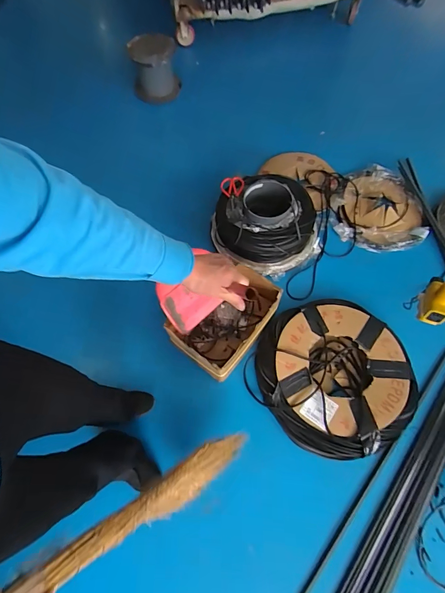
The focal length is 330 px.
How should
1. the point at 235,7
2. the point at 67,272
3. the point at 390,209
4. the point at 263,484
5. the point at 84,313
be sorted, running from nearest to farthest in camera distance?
the point at 67,272 < the point at 263,484 < the point at 84,313 < the point at 390,209 < the point at 235,7

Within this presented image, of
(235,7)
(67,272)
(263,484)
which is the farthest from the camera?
(235,7)

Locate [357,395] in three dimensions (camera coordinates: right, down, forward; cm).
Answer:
(46.8, 34.4, 114.7)

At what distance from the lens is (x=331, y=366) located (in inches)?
48.17

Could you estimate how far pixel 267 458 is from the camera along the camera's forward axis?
1122 millimetres

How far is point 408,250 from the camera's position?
4.658 ft

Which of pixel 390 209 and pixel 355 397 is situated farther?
pixel 390 209

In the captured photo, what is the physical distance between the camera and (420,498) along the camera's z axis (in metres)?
1.064

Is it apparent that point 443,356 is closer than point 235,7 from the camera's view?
Yes

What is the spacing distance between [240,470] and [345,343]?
58.4 centimetres

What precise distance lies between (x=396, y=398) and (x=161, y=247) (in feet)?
3.376

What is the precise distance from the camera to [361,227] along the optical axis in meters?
1.480

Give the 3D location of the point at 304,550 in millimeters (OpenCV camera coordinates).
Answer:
(254, 783, 1020)

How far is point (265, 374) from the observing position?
46.82 inches

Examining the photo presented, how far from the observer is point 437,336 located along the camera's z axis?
125.1 centimetres

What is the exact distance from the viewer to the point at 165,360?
1257mm

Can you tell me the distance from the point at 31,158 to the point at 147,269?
18.6 centimetres

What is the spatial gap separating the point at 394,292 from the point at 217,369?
0.790m

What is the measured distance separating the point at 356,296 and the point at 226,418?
70.8 cm

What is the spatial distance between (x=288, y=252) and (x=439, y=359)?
2.257 feet

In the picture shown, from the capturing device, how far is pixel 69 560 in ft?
1.645

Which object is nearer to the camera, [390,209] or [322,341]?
[322,341]

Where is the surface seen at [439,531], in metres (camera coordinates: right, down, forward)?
(0.669, 0.724, 1.022)
